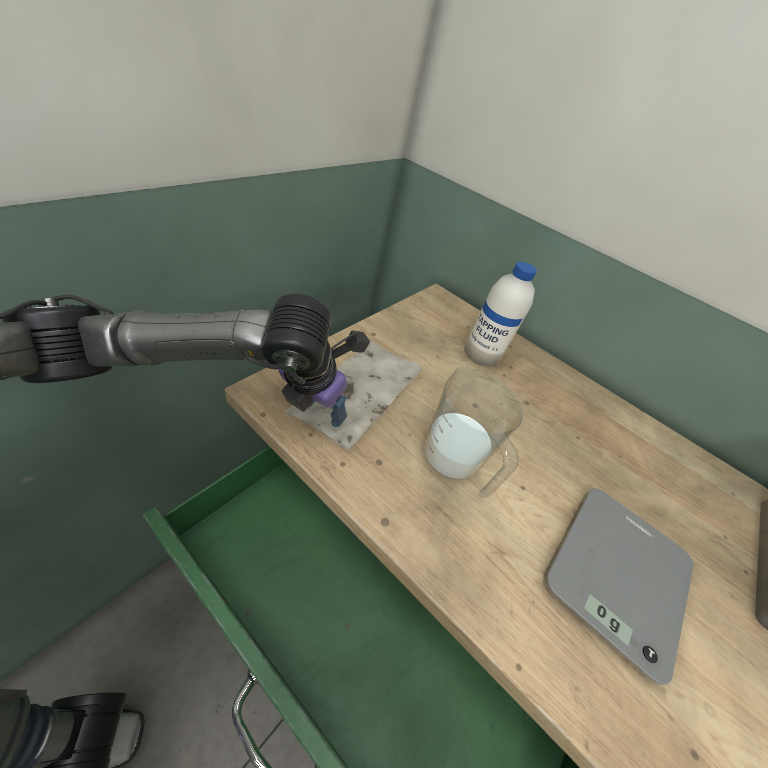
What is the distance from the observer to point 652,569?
54.3cm

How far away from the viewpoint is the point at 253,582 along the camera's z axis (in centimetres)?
58.2

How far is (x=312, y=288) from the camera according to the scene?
3.158 ft

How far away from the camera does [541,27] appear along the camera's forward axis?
0.650 meters

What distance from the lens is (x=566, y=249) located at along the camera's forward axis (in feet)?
2.563

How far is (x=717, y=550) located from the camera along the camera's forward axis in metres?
0.610

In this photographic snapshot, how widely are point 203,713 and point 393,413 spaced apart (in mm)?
1036

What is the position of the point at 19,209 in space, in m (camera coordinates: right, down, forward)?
(-0.457, -0.219, 0.461)

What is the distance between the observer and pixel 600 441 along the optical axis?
2.398ft

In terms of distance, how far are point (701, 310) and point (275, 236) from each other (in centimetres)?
83.8

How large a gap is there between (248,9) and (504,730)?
3.525ft

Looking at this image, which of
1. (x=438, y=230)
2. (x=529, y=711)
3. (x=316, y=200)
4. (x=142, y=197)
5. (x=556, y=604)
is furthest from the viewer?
(x=438, y=230)

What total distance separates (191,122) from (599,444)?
890mm

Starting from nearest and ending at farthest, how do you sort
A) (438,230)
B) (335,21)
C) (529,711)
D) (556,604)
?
1. (529,711)
2. (556,604)
3. (335,21)
4. (438,230)

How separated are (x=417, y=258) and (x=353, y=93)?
41.8 cm

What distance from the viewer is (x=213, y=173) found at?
0.612m

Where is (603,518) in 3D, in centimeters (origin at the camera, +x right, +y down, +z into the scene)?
(35.0, 21.5, 58.8)

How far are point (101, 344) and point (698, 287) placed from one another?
3.097ft

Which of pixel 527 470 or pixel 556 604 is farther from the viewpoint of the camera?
pixel 527 470

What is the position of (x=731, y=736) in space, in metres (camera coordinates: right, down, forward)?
(0.411, 0.417, 0.436)

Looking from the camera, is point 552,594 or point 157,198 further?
point 157,198

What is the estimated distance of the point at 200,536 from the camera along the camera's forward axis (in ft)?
2.010
